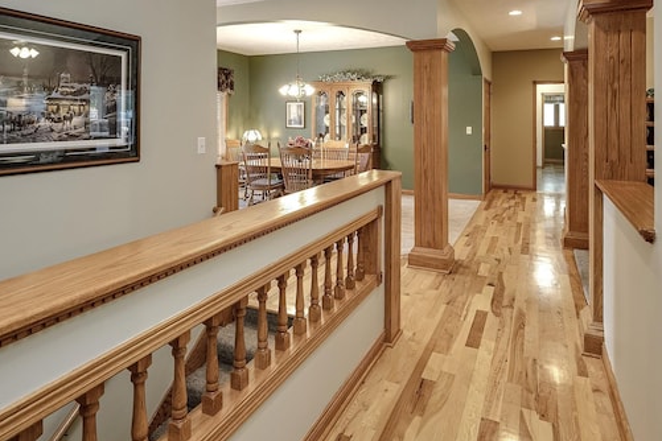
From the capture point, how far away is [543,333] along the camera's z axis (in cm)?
301

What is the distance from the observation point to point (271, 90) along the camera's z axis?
9349 millimetres

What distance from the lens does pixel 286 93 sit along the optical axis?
7.92 meters

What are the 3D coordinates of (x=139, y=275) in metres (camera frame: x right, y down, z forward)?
(-0.39, 0.11, 0.99)

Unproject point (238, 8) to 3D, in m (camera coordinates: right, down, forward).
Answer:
(-0.96, -2.19, 4.92)

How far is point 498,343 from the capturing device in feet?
9.41

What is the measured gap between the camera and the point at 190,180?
3.05 metres

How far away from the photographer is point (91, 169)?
2354mm

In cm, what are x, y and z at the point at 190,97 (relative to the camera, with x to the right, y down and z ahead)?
(-87, -77, 298)

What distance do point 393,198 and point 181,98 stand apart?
4.61 feet

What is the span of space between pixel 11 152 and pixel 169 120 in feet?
3.22

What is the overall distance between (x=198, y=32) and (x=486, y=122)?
21.0 feet

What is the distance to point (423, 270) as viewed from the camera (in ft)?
14.1

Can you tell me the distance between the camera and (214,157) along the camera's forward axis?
10.7 feet

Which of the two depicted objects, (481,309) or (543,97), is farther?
(543,97)

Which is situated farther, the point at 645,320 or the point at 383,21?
the point at 383,21

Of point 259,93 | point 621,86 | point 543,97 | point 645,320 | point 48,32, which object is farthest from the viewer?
point 543,97

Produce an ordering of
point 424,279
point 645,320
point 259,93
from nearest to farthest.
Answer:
point 645,320
point 424,279
point 259,93

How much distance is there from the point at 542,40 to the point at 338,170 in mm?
4020

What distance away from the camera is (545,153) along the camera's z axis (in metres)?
14.5

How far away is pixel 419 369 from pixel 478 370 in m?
0.31

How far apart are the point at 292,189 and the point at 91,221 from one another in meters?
3.59
